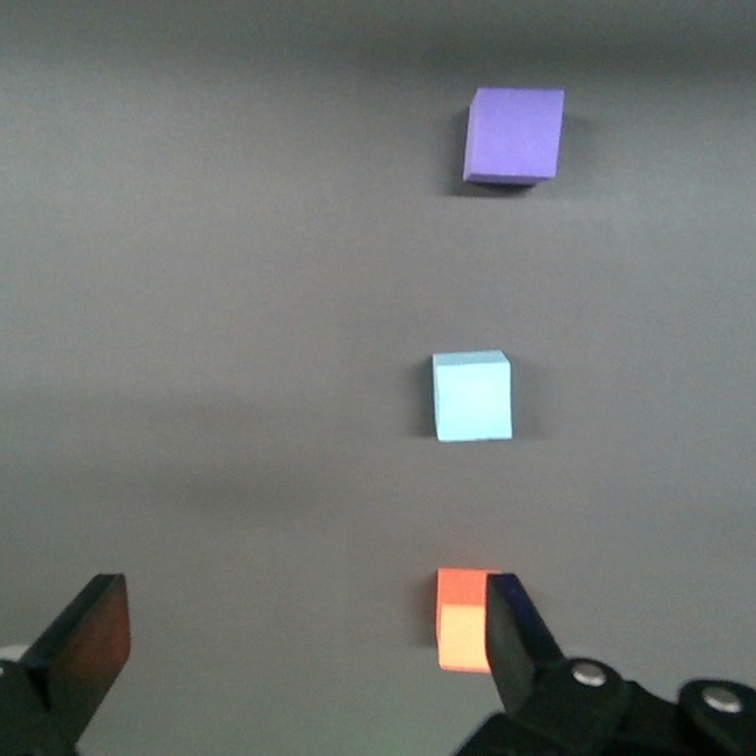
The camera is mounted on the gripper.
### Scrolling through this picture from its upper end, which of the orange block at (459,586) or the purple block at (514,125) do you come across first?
The purple block.

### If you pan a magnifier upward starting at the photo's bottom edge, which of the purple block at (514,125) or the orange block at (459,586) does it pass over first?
The orange block.

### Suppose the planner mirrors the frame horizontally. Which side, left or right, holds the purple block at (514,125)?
Left.

